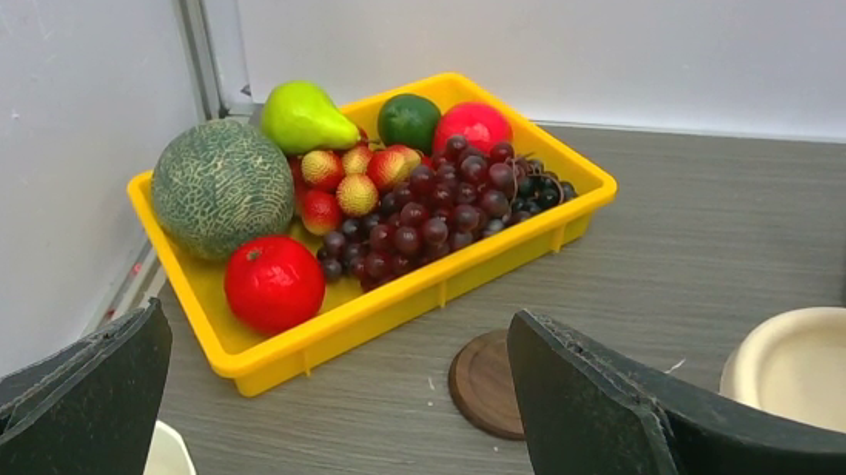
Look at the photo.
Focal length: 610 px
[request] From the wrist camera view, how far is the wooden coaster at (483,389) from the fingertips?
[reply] Something like 30.7cm.
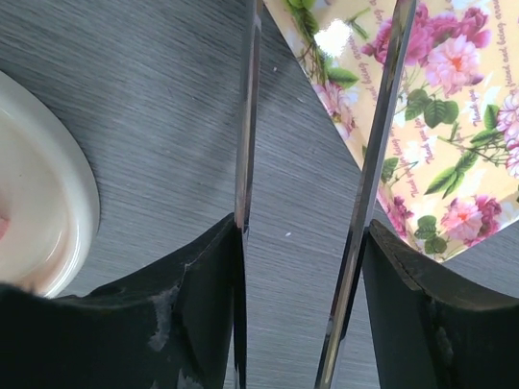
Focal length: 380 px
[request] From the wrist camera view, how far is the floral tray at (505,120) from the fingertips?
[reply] Something like 16.0cm.
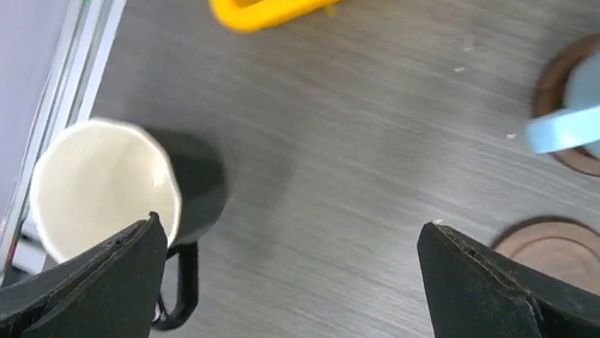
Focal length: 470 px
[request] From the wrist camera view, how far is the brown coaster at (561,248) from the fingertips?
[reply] Something like 22.8cm.
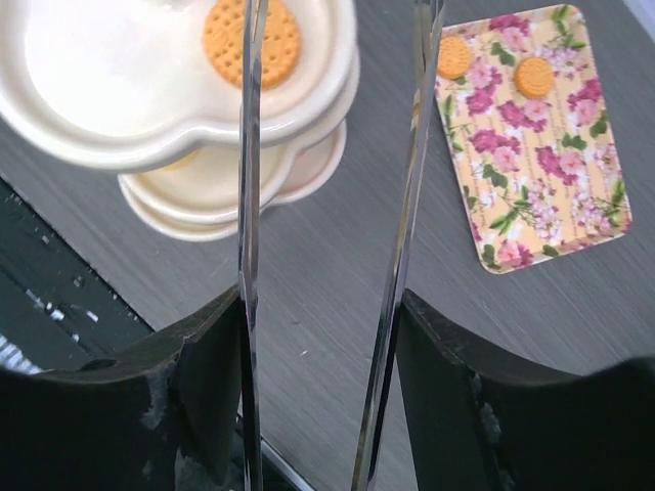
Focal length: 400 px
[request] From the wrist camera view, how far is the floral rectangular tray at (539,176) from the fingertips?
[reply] Something like 44.0cm.
